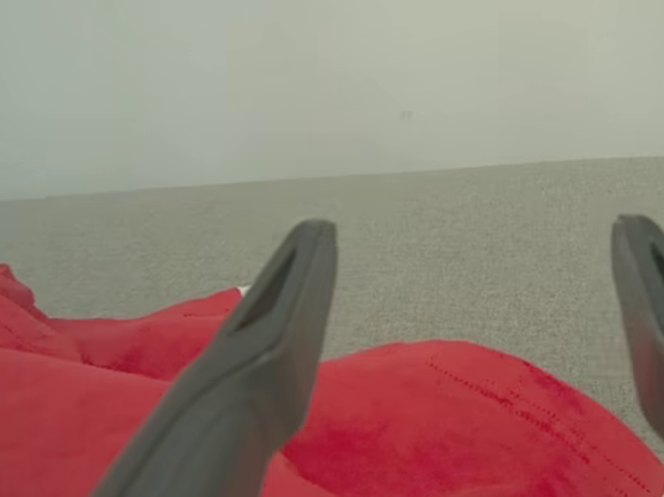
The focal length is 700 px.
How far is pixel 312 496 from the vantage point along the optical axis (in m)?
0.20

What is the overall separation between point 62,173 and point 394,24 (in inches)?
15.50

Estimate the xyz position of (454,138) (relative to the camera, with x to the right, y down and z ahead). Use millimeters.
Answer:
(117, -106, 651)

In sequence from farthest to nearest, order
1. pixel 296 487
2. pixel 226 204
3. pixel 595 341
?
pixel 226 204 > pixel 595 341 > pixel 296 487

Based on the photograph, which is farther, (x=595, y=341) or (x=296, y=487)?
(x=595, y=341)

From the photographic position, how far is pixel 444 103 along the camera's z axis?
2.095 ft

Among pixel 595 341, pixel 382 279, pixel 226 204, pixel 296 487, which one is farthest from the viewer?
pixel 226 204

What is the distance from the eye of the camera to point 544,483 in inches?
8.66

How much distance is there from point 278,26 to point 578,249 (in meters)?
0.41

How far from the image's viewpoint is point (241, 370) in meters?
0.09

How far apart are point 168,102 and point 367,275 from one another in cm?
42.2

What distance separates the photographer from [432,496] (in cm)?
22.6

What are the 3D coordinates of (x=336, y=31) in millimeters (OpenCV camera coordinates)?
(5, -200, 641)

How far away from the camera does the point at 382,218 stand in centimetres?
43.5

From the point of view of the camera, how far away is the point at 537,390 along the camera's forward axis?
0.782 ft

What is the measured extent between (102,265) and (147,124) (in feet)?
1.06

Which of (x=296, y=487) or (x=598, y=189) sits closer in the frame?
(x=296, y=487)

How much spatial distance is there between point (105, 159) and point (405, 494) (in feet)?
2.05

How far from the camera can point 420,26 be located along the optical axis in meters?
0.61

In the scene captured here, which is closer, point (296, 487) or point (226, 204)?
point (296, 487)

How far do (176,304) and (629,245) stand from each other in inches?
11.80

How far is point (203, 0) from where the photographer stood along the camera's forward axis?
667mm

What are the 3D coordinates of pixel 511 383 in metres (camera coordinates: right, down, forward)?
(0.064, 0.049, 0.244)
